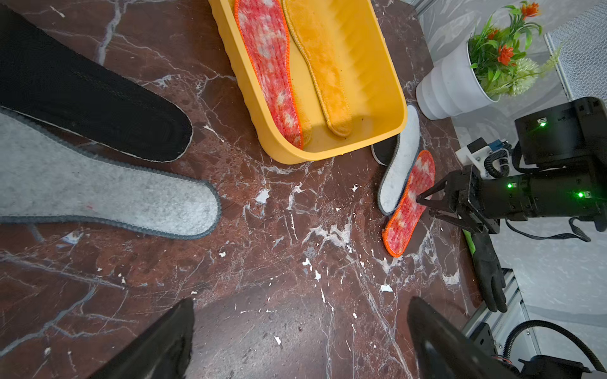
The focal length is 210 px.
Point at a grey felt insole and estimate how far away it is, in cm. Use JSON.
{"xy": [60, 184], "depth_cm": 17.7}
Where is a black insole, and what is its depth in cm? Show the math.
Position in the image: (55, 86)
Edges: (62, 128), (99, 65)
Size in pixels = √((99 − 62)² + (128 − 65)²) = 73 px
Physical size ≈ 6.4 cm
Distance from the camera = focal length × physical size ÷ size in pixels = 210 × 6.4 ÷ 73 = 18.4 cm
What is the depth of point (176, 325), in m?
0.083
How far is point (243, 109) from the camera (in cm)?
27.6
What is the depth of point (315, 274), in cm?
28.4
